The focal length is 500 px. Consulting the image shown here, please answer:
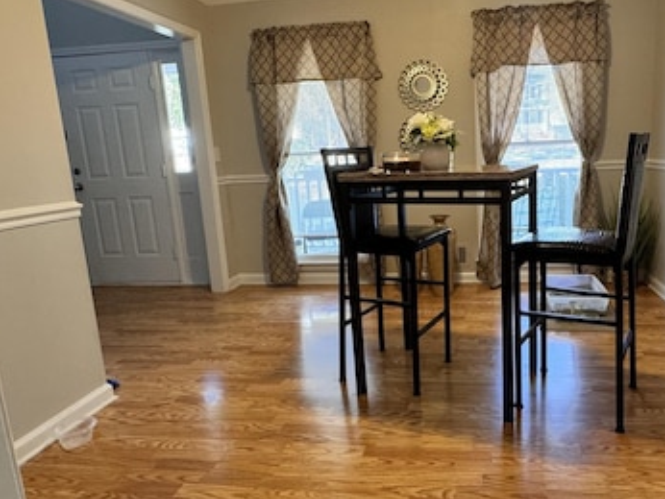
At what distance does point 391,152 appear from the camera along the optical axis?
4.02 metres

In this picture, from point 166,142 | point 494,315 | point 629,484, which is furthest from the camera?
point 166,142

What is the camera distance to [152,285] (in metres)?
4.76

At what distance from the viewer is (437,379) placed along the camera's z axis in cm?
234

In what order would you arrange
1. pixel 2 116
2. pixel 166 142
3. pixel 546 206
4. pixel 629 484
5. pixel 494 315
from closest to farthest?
pixel 629 484
pixel 2 116
pixel 494 315
pixel 546 206
pixel 166 142

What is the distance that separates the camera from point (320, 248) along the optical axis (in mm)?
4423

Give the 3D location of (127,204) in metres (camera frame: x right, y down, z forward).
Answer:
(-1.71, -0.40, 4.70)

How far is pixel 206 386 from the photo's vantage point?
2573 millimetres

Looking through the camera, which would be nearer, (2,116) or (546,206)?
(2,116)

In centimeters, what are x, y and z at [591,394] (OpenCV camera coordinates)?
(113, 63, 202)

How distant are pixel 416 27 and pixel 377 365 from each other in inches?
103

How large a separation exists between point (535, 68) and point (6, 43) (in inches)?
125

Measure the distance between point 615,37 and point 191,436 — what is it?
12.1 ft

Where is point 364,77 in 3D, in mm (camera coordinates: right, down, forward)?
(280, -1347, 3884)

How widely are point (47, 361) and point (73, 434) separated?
1.04 ft

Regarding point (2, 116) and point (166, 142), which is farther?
point (166, 142)

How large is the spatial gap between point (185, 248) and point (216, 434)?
9.06 feet

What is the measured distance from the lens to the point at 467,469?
1668mm

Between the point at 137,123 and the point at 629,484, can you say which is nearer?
the point at 629,484

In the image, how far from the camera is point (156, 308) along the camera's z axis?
13.3 feet

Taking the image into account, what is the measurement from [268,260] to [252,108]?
127 centimetres

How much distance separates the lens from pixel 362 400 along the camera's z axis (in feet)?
7.32

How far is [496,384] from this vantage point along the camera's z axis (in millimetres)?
2194
